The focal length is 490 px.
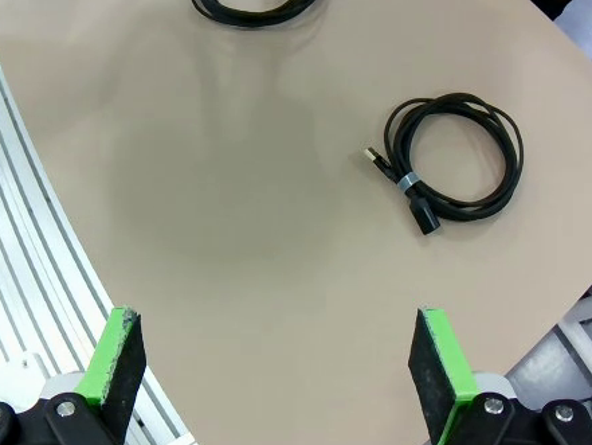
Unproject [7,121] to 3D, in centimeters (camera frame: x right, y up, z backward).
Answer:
(-44.1, 15.0, -63.5)

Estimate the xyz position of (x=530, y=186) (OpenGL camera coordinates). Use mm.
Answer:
(239, 34, -449)

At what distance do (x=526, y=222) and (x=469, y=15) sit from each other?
258 mm

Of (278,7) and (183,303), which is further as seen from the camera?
(278,7)

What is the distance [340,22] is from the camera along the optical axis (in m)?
0.506

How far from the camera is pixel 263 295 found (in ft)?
1.356

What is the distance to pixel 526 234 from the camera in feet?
1.420

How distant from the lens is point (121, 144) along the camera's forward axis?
456 millimetres

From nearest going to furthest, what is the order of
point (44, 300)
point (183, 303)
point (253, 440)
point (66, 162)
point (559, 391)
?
point (253, 440)
point (183, 303)
point (66, 162)
point (44, 300)
point (559, 391)

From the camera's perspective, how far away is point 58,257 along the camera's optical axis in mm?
570

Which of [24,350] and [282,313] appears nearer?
[282,313]

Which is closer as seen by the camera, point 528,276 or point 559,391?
point 528,276

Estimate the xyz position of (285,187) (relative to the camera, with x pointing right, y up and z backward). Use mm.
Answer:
(-10, 32, -444)

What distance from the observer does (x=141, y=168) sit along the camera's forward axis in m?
0.448

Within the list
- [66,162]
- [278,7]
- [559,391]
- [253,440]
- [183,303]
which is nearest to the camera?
[253,440]

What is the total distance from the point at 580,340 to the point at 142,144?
1338 mm

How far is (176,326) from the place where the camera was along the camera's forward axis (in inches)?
15.85

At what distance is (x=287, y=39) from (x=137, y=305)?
31.6 cm

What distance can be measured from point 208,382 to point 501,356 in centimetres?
25.8

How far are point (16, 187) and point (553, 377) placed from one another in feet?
4.675

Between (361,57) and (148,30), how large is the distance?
0.243 metres

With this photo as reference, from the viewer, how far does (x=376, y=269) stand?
16.61 inches

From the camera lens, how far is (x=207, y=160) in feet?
1.482
